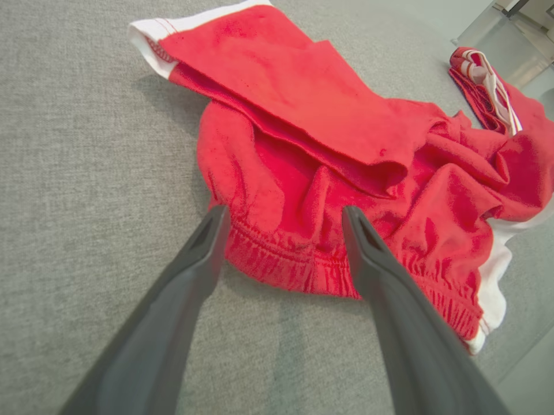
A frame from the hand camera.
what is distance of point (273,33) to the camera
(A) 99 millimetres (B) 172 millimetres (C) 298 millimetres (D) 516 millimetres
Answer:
B
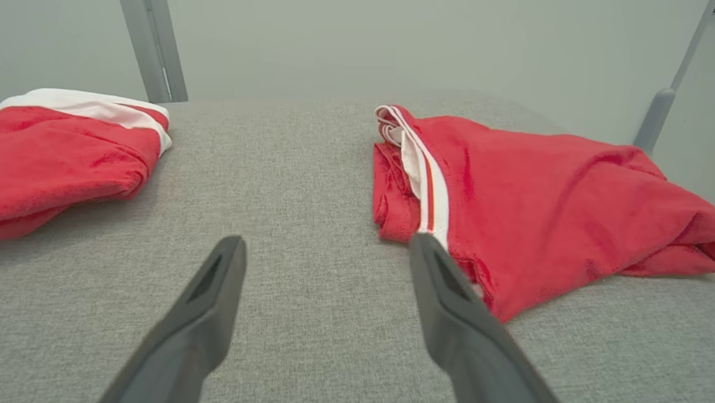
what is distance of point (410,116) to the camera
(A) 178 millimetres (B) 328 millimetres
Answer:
B
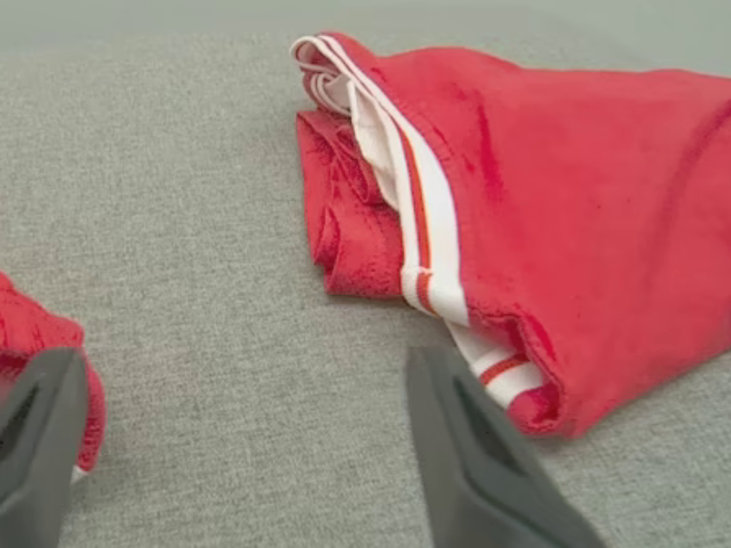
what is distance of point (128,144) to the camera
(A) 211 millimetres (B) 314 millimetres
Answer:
B
